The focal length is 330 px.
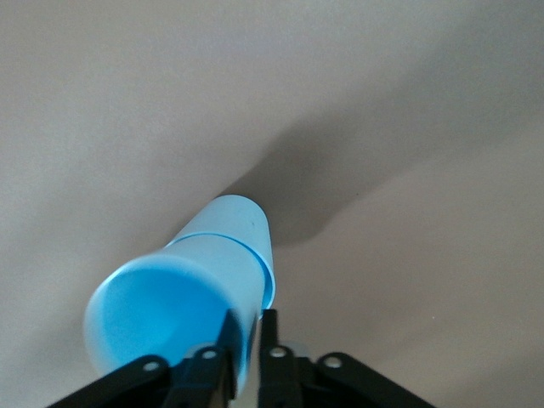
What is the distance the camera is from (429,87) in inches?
8.84

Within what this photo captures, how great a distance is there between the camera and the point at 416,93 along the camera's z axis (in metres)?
0.226

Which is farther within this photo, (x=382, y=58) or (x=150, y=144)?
(x=150, y=144)

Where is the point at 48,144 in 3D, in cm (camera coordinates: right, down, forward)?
(-16.8, -4.6, 24.2)

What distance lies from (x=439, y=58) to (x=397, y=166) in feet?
0.253

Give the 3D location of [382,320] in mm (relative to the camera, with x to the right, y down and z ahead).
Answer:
(102, 109, 309)

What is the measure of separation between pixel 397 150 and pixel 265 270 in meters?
0.134

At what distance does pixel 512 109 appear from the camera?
22.7 cm

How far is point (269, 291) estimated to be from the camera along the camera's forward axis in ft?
0.663

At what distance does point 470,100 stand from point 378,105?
0.063 meters

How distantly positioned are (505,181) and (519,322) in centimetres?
14.8

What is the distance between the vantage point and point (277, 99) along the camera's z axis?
232 millimetres

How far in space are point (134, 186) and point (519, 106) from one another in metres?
0.285

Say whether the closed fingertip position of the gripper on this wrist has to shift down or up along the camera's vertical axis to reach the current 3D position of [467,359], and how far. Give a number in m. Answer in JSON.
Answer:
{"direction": "down", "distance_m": 0.094}

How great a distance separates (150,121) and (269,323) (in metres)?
0.169

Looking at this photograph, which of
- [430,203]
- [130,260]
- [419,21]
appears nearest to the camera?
[419,21]

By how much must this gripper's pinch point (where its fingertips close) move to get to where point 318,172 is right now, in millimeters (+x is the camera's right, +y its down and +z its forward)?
(45, -85, 88)

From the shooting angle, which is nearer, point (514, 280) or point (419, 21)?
point (419, 21)

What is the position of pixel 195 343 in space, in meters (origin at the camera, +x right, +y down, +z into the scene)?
(-0.039, 0.069, 0.163)

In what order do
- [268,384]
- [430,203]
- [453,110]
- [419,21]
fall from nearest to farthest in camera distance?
[268,384] → [419,21] → [453,110] → [430,203]

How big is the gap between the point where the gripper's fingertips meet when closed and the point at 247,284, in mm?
24

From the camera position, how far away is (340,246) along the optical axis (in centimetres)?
27.8

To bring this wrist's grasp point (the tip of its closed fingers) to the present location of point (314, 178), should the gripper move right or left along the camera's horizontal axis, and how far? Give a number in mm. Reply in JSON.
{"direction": "right", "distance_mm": 42}

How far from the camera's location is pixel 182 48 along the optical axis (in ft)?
0.721

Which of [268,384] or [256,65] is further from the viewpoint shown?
[256,65]

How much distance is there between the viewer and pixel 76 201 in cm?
26.0

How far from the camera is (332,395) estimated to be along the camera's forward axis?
0.339 ft
